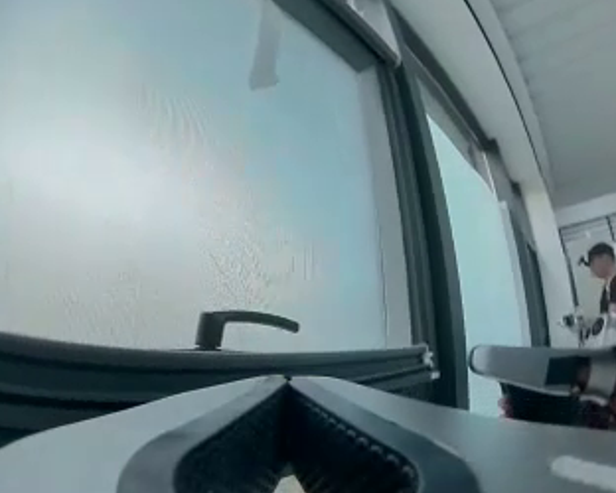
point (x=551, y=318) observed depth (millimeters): 2277
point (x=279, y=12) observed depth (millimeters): 561
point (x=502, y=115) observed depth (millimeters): 1851
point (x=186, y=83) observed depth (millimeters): 355
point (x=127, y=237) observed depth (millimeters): 266
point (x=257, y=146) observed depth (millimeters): 424
